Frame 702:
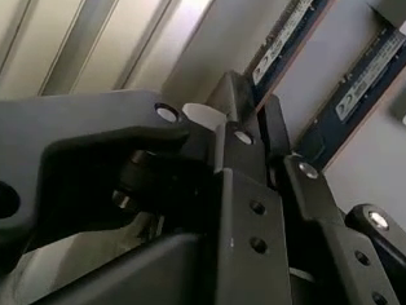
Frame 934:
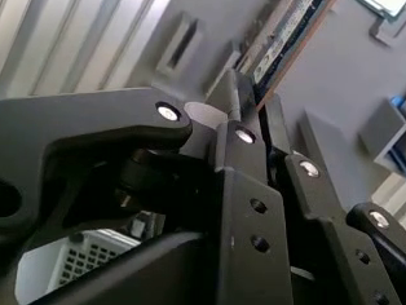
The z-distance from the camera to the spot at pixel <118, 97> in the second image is 10.4 cm.
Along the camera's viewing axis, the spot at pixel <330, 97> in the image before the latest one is 17.7 cm out.
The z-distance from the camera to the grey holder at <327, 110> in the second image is 35.4 cm.
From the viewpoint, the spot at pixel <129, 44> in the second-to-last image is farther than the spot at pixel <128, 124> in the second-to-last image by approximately 7.1 cm.
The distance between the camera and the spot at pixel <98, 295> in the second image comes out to 6.9 cm.
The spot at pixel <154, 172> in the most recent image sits 10.3 cm from the camera.
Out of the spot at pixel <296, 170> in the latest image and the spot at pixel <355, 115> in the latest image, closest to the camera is the spot at pixel <296, 170> in the latest image.
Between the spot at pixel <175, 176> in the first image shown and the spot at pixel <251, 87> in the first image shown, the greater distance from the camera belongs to the spot at pixel <251, 87> in the first image shown.
